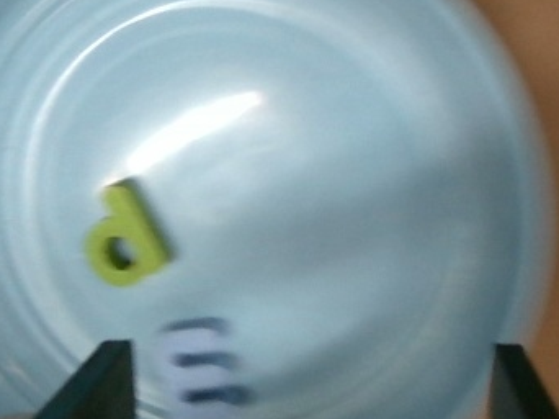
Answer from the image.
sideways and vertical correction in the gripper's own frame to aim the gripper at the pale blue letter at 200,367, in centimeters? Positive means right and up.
[-4.2, -2.1]
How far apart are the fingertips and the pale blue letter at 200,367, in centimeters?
7.1
